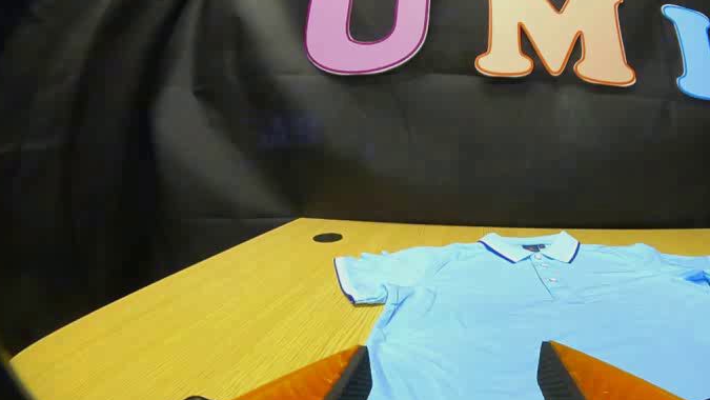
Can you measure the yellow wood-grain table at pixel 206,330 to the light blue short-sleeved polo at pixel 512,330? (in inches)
Looks like 11.3 inches.
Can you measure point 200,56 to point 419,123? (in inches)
Looks like 23.5 inches.
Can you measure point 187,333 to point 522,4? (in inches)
Looks like 30.7 inches.
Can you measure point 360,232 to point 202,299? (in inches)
Looks like 13.7 inches.
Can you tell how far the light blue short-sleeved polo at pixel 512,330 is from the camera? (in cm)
Around 25.0 centimetres.
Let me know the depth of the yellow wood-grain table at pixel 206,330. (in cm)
28.4 centimetres.
